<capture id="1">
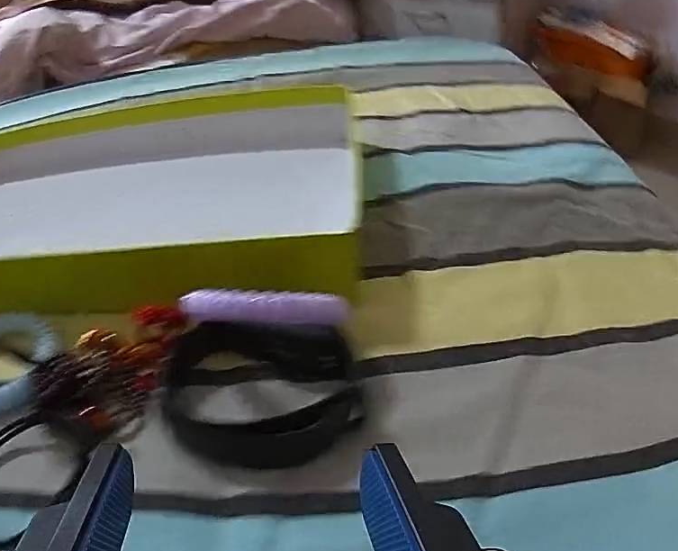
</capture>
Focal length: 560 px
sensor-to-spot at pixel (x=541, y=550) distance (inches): 5.1
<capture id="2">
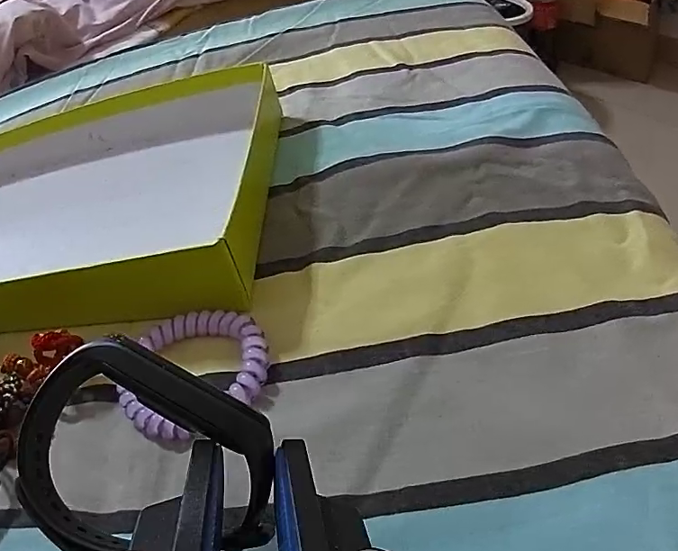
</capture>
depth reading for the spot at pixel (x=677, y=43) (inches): 49.0
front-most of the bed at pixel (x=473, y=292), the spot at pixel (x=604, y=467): spot at pixel (x=604, y=467)
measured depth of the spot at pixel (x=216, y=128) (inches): 11.8
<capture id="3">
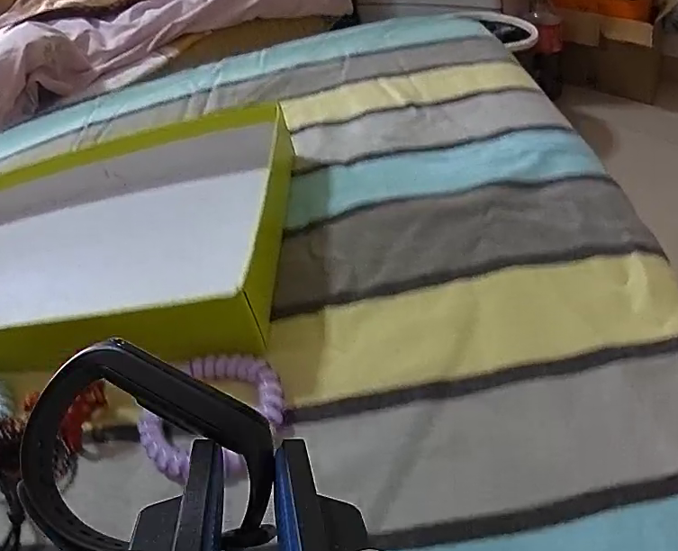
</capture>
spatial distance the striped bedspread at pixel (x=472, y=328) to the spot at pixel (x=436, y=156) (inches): 4.7
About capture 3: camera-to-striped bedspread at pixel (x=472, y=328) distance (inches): 7.9
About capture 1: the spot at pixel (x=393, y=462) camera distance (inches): 4.3
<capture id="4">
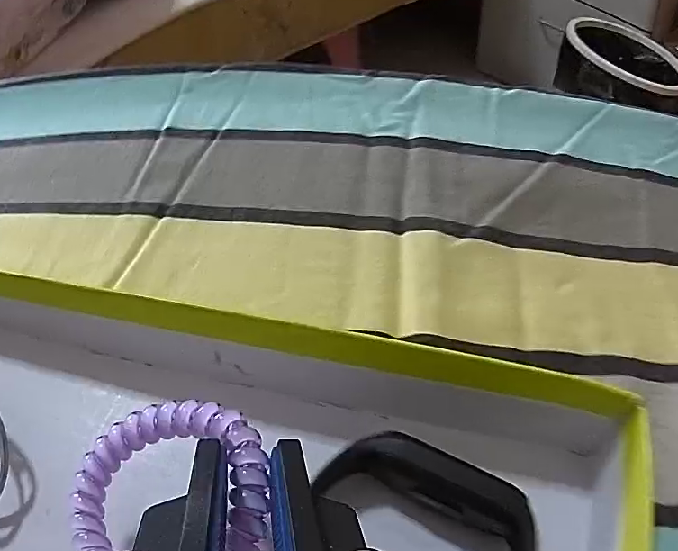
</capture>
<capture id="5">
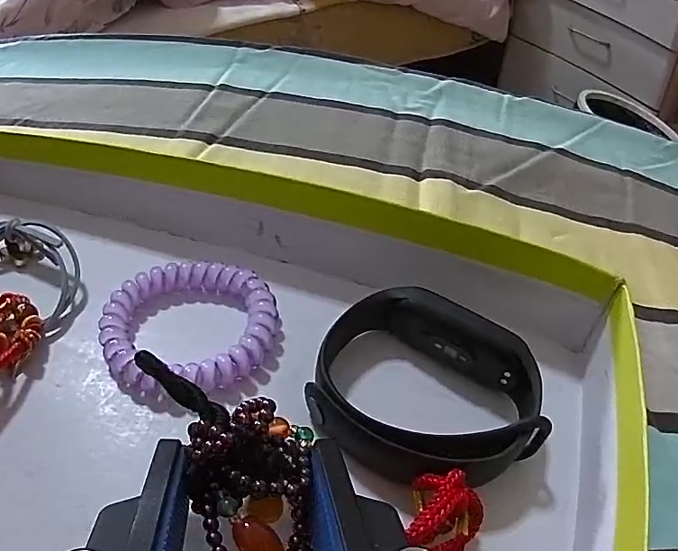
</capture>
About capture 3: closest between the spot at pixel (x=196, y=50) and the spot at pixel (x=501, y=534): spot at pixel (x=501, y=534)
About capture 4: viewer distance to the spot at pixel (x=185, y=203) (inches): 8.7
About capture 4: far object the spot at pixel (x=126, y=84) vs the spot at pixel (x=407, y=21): spot at pixel (x=407, y=21)
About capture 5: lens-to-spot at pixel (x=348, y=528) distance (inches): 3.2
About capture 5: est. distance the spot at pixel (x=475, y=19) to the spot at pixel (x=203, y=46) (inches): 34.2
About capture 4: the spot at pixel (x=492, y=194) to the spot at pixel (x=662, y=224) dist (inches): 3.2
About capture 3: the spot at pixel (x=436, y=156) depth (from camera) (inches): 11.3
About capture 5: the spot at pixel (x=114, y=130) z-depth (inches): 9.8
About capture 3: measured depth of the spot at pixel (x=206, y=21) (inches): 39.7
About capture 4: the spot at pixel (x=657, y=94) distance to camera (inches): 30.3
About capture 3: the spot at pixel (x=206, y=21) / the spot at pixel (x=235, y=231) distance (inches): 35.8
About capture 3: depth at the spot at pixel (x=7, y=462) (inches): 6.9
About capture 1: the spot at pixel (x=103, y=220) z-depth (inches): 10.7
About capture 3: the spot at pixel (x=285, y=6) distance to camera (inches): 43.9
